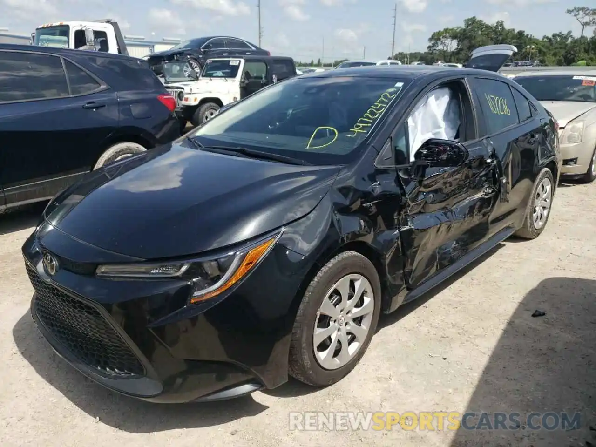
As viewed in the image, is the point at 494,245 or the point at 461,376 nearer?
the point at 461,376

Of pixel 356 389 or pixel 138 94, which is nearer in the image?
pixel 356 389

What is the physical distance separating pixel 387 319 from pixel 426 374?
635mm

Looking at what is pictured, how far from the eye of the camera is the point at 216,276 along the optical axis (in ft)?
6.91

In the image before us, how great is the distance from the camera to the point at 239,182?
8.29ft

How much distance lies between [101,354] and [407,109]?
217 centimetres

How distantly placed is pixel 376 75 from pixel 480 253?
1.57 meters

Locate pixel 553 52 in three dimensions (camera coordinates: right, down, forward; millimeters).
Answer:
(32960, -22024, 63844)

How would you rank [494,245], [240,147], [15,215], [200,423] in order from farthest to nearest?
[15,215] → [494,245] → [240,147] → [200,423]

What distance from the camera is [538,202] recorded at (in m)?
4.79

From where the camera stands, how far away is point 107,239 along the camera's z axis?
226 centimetres

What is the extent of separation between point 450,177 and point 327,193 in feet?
3.71

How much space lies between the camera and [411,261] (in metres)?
2.95

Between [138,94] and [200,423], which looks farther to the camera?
[138,94]

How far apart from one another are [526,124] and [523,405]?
106 inches

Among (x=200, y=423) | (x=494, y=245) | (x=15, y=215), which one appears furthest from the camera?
(x=15, y=215)

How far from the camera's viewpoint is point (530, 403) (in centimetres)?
255

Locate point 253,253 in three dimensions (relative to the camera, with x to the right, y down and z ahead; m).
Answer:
(-0.19, 0.13, 2.17)

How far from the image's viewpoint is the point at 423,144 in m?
2.94

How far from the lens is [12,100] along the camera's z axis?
4625 mm

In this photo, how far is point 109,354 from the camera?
225cm

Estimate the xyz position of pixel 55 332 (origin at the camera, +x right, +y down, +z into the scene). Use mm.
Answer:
(-1231, 555, 2514)

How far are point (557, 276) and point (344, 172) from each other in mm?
2518
